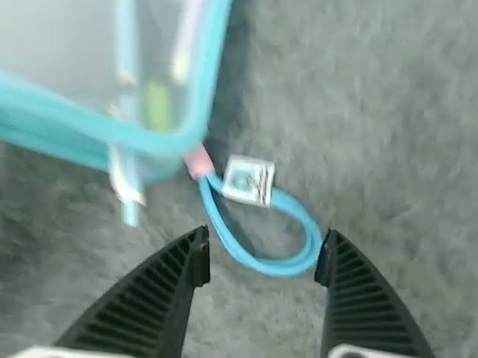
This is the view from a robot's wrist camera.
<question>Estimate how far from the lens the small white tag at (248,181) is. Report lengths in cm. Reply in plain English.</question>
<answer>The small white tag at (248,181) sits 23.1 centimetres from the camera.</answer>
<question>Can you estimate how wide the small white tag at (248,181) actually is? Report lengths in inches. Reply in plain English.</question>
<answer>To grasp the small white tag at (248,181), the gripper must open about 1.2 inches.</answer>
